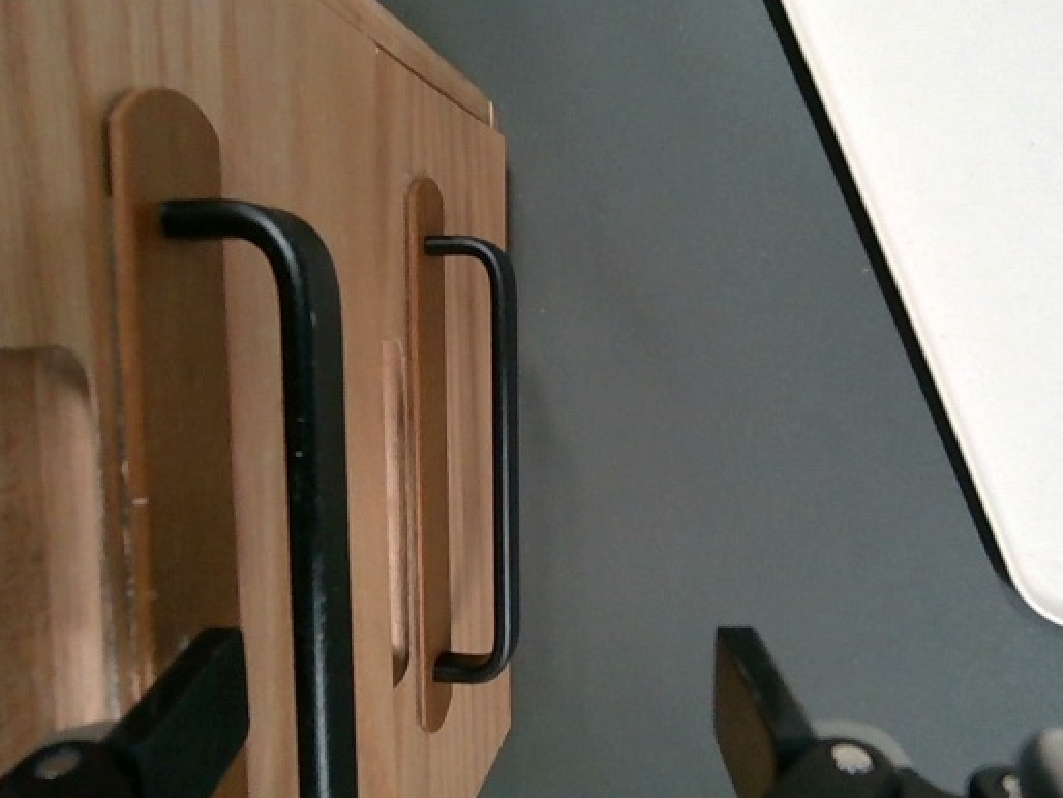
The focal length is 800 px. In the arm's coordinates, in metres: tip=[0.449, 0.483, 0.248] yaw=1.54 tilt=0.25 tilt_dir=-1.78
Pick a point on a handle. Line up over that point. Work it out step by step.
Handle: at (309, 490)
Spot straight below the gripper: (634, 426)
Error right in the image ≈ -0.028 m
Error up in the image ≈ 0.031 m (as if seen from straight overhead; perspective puts the point's pixel below the landing spot)
Image right, in the arm's axes = (cos(yaw), sin(yaw)) = (cos(1.54), sin(1.54)) = (0.031, 1.000)
Image up, in the arm's axes = (-sin(yaw), cos(yaw)) = (-1.000, 0.031)
Move = error right × image right + error up × image up = -0.028 × (0.031, 1.000) + 0.031 × (-1.000, 0.031) = (-0.032, -0.027) m
Target = tip + move = (0.449, 0.483) + (-0.032, -0.027) = (0.417, 0.456) m
Distance to move = √((-0.032)² + (-0.027)²) = 0.042 m
Lined up before moving (within 0.02 m)? 0.042 ≥ 0.02, so no
